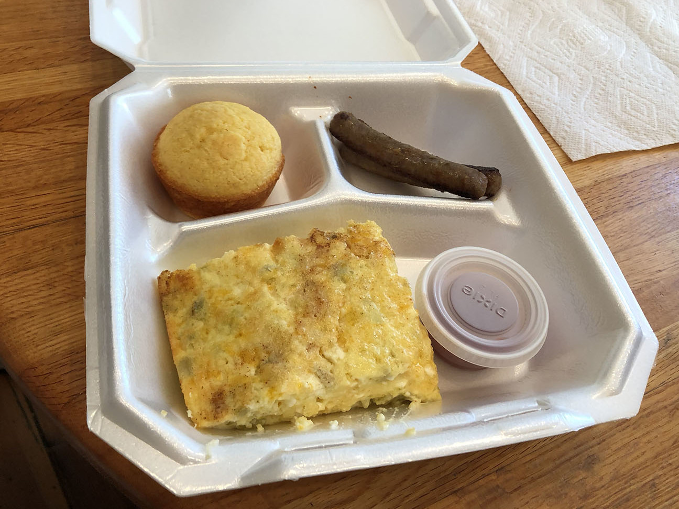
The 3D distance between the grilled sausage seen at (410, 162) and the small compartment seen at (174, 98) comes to 12.6 cm.
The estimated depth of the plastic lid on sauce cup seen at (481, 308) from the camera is 27.3 cm.
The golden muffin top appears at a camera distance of 27.2 cm.
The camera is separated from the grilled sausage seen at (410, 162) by 29.7 cm.
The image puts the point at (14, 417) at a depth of 35.8 cm.
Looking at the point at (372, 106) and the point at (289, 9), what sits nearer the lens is the point at (372, 106).
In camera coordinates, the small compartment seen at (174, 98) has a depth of 29.4 cm.
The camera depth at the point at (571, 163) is 33.6 cm.
